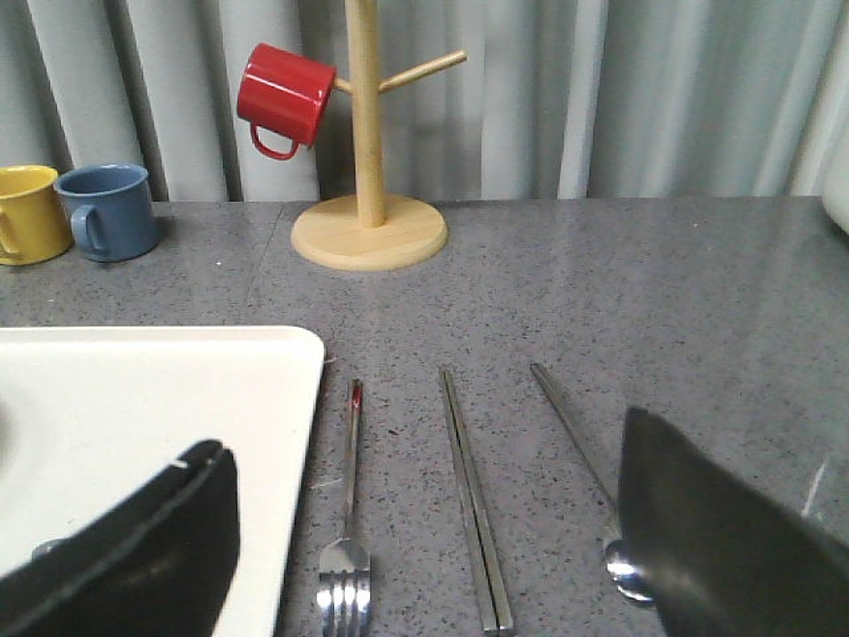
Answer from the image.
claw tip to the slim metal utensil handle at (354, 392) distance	317 mm
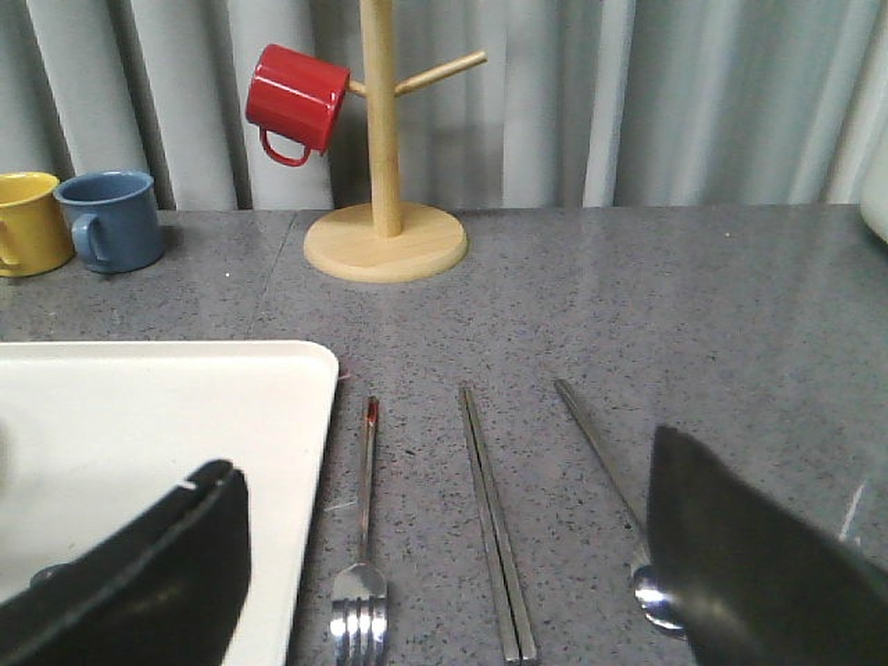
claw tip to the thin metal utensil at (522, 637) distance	216 mm
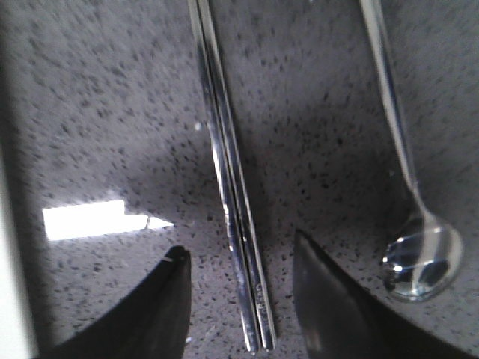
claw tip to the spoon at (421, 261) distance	98 mm
